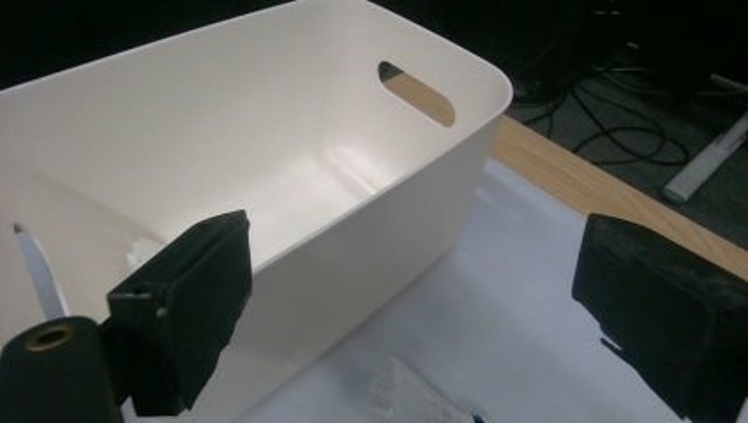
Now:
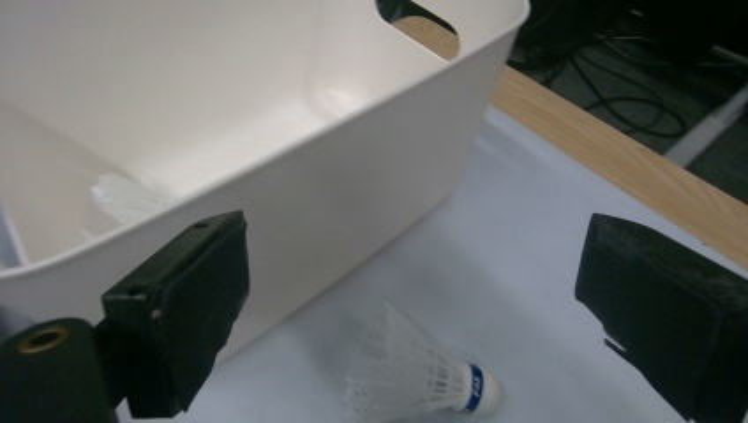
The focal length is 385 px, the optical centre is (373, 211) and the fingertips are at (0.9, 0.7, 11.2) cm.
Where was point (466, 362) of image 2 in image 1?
[471, 413]
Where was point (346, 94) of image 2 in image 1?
[353, 150]
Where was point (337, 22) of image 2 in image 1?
[343, 88]
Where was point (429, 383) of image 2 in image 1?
out of view
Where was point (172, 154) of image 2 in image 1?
[195, 214]
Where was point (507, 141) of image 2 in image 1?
[505, 192]
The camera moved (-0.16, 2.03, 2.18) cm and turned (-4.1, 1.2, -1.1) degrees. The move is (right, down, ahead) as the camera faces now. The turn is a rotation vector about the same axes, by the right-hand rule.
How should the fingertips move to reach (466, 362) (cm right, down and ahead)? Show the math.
Same point in image 1: (471, 413)
Lens distortion: small, but the point shifts too little to triangulate reliably
Estimated depth ≈ 20.9 cm
Right of the camera = (x − centre x) × depth ÷ focal length = (466 − 373) × 20.9 ÷ 385 = 5.0 cm
Down from the camera = (y − centre y) × depth ÷ focal length = (362 − 211) × 20.9 ÷ 385 = 8.2 cm
Offset = (right, down, depth) − fingertips = (5.0, 8.2, 20.9) − (0.9, 0.7, 11.2) = (4.1, 7.5, 9.7) cm
Between the fingers? no
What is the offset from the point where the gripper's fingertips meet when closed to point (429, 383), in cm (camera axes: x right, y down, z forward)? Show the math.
Same point in image 1: out of view, so can't triangulate
Estimated depth ≈ 18.9 cm
Right of the camera = (x − centre x) × depth ÷ focal length = (429 − 373) × 18.9 ÷ 385 = 2.7 cm
Down from the camera = (y − centre y) × depth ÷ focal length = (383 − 211) × 18.9 ÷ 385 = 8.4 cm
Offset = (right, down, depth) − fingertips = (2.7, 8.4, 18.9) − (0.9, 0.7, 11.2) = (1.8, 7.7, 7.7) cm
Between the fingers? no
